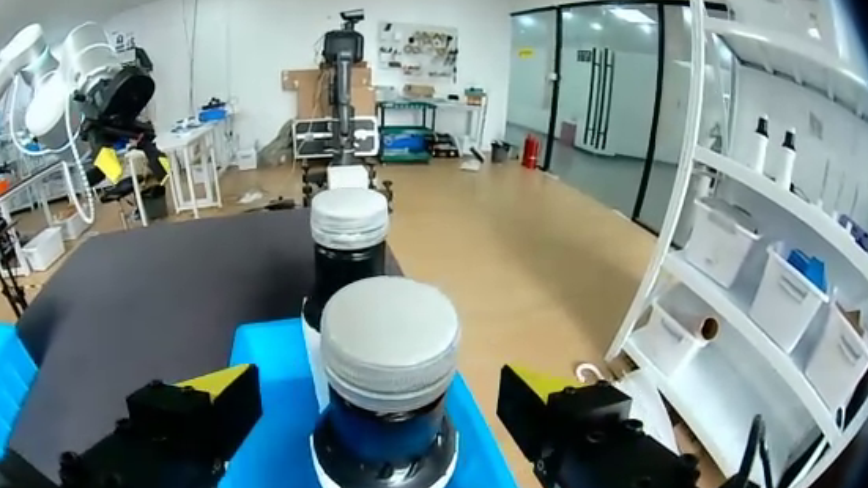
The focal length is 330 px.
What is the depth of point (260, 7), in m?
2.950
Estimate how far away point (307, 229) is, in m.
0.591
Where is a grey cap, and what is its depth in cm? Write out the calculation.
Location: (389, 326)
Opposite edges: (322, 344), (457, 344)
Size in the image = 457 - 322 = 135 px
Actual size ~ 3.2 cm
Depth = focal length * actual size / size in the image = 330 * 3.2 / 135 = 7.8 cm
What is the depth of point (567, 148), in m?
3.476
